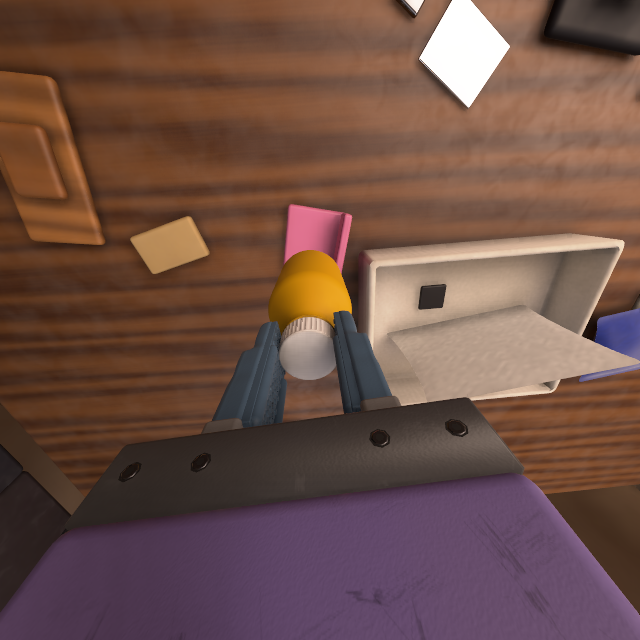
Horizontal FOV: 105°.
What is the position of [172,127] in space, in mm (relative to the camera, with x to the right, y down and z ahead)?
(-191, -249, 315)

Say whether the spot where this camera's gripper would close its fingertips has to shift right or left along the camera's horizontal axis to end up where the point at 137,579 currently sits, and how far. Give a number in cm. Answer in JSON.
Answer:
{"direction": "left", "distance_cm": 2.3}

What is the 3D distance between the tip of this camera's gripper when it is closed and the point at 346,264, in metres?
0.279

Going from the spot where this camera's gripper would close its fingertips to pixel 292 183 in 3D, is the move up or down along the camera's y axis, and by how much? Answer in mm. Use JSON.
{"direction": "up", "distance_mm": 207}

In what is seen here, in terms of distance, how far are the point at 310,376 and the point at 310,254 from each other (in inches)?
4.83

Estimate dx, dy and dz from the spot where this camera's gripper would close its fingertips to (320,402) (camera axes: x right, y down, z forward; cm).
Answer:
(0.8, 17.4, 39.0)

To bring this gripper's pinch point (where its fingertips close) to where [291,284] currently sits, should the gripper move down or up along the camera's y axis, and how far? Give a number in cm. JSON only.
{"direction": "up", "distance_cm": 3.4}

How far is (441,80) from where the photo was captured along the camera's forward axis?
306mm

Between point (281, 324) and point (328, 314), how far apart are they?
0.033 m

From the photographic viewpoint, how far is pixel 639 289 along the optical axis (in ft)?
1.514

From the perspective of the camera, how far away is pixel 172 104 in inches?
12.00

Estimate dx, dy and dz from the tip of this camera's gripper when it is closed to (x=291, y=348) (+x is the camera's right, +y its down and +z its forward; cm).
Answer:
(-0.9, 0.5, -2.2)

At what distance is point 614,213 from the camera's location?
39.6 centimetres

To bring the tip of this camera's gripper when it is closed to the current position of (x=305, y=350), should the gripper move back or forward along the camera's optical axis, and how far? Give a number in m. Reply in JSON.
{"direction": "back", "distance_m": 0.021}

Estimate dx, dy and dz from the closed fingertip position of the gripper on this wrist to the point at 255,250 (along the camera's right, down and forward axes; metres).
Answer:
(-0.096, -0.121, 0.236)

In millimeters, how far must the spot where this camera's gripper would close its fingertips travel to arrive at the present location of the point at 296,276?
44

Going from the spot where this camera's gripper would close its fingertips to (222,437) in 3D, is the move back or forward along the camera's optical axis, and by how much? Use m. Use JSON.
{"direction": "back", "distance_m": 0.089}

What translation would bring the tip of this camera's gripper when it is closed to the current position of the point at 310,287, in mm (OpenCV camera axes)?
(1, -32, 9)

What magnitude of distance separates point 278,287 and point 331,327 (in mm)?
55

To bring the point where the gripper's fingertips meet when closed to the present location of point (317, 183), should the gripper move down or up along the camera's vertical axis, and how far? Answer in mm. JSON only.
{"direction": "up", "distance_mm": 208}
